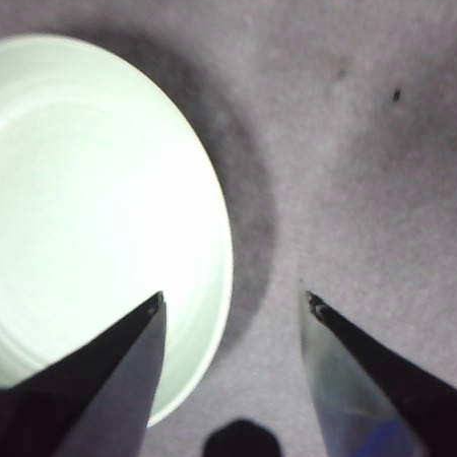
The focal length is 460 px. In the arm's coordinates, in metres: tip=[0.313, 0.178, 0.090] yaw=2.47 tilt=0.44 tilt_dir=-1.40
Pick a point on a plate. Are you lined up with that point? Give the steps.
Plate: at (54, 205)
Going straight down, the gripper lands at: (290, 259)
Offset right in the picture: about -0.128 m
Offset up in the picture: about 0.020 m
Picture right, in the arm's axes = (cos(yaw), sin(yaw)) = (cos(2.47), sin(2.47)) = (-0.783, 0.622)
Picture up, in the arm's axes = (-sin(yaw), cos(yaw)) = (-0.622, -0.783)
Move = offset right * picture right + offset up * picture up = -0.128 * (-0.783, 0.622) + 0.020 * (-0.622, -0.783) = (0.088, -0.095) m
New position = tip + move = (0.313, 0.178) + (0.088, -0.095) = (0.401, 0.083) m
Length of the move = sqrt(0.088^2 + (-0.095)^2) = 0.129 m
Lined up (within 0.02 m)? 0.129 >= 0.02, so no
